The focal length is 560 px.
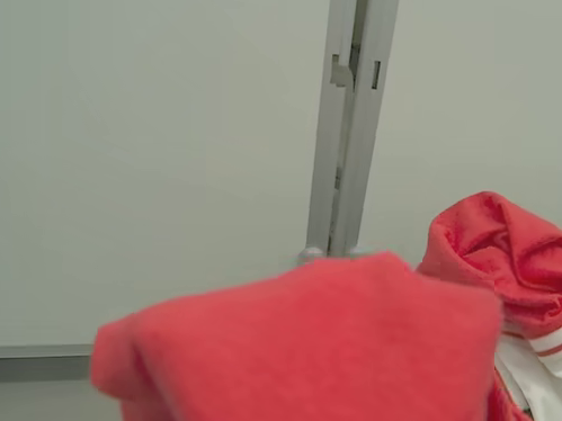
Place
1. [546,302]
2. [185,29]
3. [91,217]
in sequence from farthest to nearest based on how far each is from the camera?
[91,217], [185,29], [546,302]

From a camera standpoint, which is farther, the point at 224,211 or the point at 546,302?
the point at 224,211

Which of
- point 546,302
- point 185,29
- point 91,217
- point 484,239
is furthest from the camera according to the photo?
point 91,217

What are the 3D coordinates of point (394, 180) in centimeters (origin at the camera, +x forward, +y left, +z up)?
(78.1, -16.2, 4.1)

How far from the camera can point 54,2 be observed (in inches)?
25.49

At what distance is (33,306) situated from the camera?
2.572 ft

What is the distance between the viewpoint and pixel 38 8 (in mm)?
647

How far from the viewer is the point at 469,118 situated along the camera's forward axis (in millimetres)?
757

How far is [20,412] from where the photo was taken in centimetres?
79.0

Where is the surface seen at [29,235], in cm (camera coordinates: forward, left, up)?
(74.6, 31.6, -3.4)

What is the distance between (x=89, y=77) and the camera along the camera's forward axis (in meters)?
0.681

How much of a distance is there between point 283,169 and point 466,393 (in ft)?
2.260

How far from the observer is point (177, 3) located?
2.172 feet

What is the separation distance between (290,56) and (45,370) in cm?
59.2

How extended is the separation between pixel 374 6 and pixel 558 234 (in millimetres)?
434

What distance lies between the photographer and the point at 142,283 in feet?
2.595

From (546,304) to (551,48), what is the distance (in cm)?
54.2

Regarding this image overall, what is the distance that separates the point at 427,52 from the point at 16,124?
506mm

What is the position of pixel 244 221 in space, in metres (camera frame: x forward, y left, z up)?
(0.776, 0.047, -0.016)

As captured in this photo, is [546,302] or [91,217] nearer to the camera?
[546,302]

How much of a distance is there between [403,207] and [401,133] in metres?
0.111

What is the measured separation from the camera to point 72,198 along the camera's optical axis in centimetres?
73.4

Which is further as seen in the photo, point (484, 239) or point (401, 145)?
point (401, 145)
